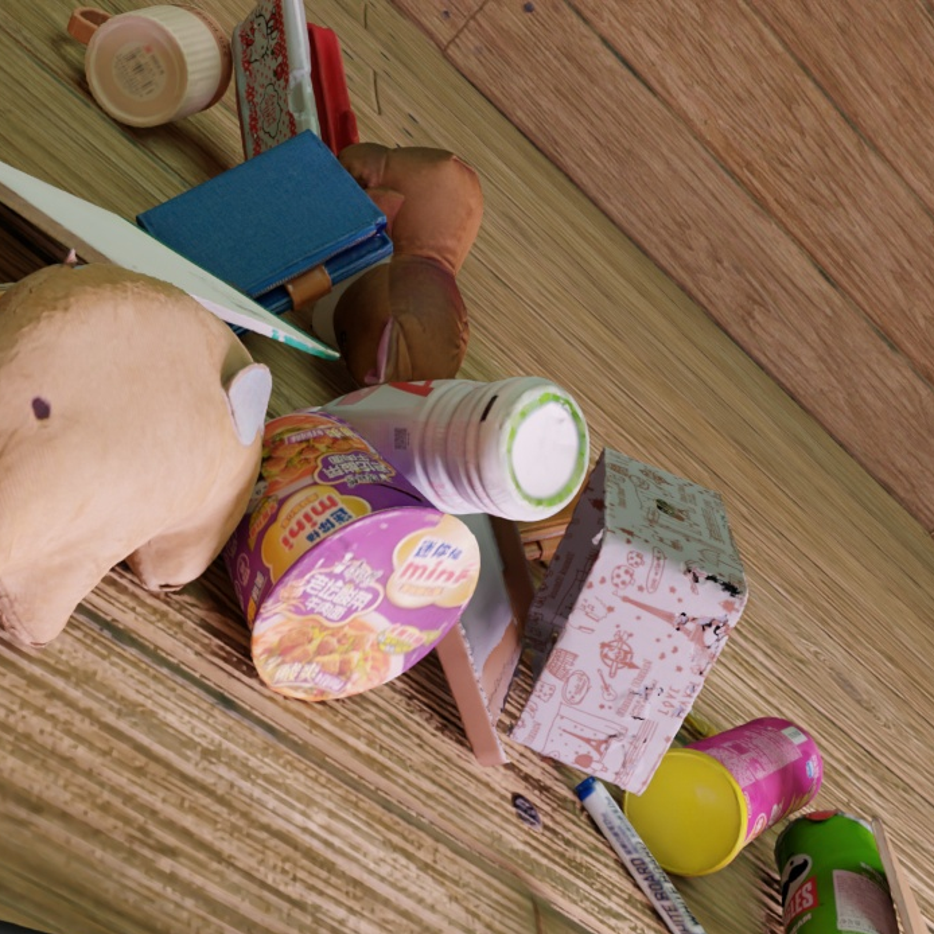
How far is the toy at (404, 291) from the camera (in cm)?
86.4
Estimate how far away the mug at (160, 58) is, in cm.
91.7
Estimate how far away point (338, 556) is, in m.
0.520
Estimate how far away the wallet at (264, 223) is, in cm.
78.0
